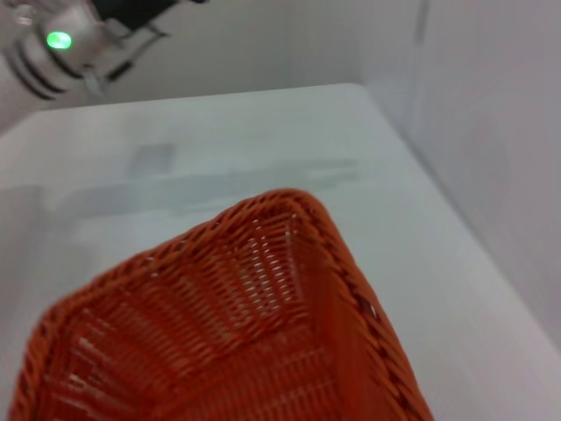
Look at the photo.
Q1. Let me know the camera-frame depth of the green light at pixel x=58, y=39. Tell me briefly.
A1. Roughly 44.1 cm.

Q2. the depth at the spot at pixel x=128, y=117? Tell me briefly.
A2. 76.5 cm or so.

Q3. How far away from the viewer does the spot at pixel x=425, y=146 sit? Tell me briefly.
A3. About 62.2 cm from the camera.

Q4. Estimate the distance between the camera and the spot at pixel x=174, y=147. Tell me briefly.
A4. 68.9 cm from the camera.

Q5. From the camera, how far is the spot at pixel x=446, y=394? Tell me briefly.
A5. 39.0 cm, roughly.

